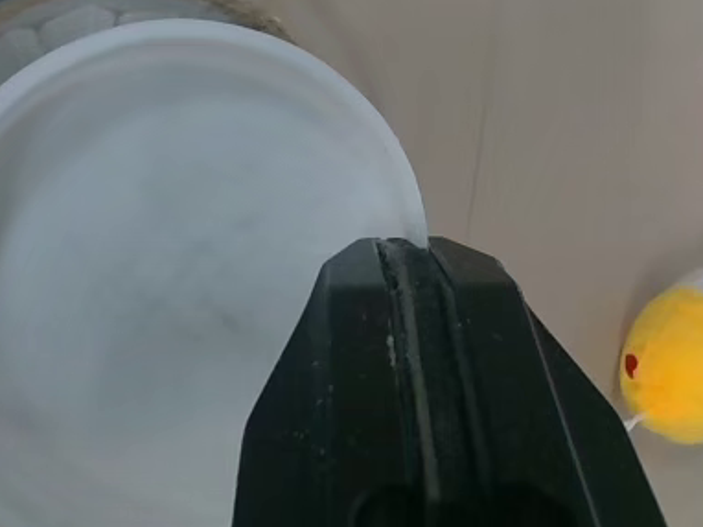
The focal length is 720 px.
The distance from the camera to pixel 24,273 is 9 cm.
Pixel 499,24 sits 31 cm from the camera.
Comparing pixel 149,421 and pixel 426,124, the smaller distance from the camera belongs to pixel 149,421.
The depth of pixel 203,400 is 11 cm.
